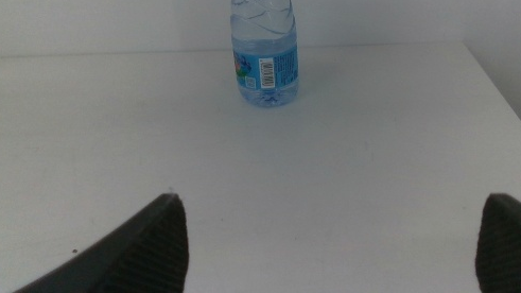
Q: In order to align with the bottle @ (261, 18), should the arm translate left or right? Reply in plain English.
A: The bottle @ (261, 18) lies to the gripper's left.
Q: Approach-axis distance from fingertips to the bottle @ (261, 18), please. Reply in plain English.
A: In the pointing direction, the distance still to close between the jaws and the bottle @ (261, 18) is 0.359 meters.
